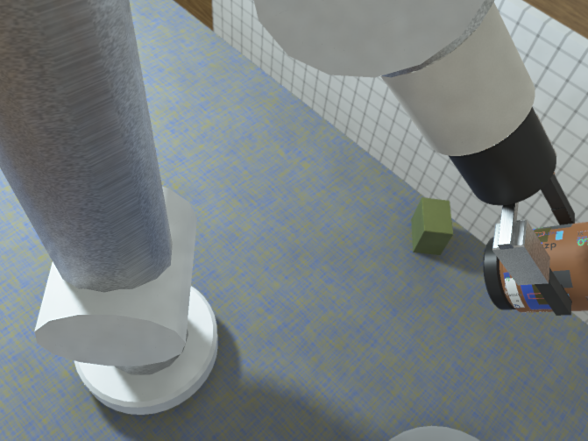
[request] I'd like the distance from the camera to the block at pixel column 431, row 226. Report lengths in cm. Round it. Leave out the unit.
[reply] 64
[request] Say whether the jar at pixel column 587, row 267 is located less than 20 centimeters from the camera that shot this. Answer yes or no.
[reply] No.
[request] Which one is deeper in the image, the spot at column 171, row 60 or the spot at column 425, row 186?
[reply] spot at column 425, row 186
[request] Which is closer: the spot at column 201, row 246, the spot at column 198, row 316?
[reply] spot at column 198, row 316
